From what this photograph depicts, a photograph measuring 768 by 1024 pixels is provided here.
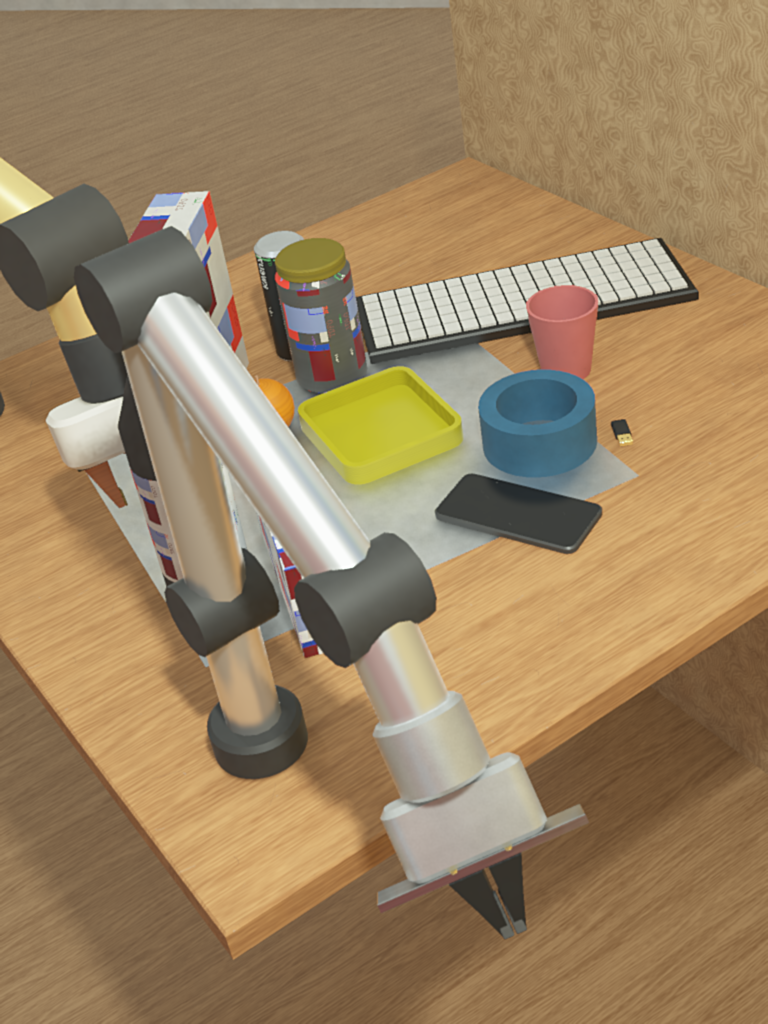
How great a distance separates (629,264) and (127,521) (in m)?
0.63

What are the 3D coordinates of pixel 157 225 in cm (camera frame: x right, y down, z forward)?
(-21.9, -27.7, 136.8)

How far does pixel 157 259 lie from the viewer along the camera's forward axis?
0.81 m

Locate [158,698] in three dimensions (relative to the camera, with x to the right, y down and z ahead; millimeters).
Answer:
(-183, 151, 1146)

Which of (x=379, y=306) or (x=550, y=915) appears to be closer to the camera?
(x=379, y=306)

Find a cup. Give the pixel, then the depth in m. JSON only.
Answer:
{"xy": [564, 336], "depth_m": 1.381}

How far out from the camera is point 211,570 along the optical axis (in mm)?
950

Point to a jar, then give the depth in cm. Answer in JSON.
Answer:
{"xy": [320, 314], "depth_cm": 140.5}

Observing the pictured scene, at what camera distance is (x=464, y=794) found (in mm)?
801

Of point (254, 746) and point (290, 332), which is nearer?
point (254, 746)

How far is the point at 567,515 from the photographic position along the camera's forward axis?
1245 millimetres

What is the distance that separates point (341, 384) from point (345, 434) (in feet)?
0.26

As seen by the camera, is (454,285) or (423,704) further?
(454,285)

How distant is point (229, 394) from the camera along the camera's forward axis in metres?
0.80

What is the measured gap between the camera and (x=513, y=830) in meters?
0.80

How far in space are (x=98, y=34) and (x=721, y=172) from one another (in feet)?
12.69

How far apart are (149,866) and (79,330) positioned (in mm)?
1058

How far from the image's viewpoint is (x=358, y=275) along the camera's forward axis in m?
1.66

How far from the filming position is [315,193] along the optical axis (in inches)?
143.34
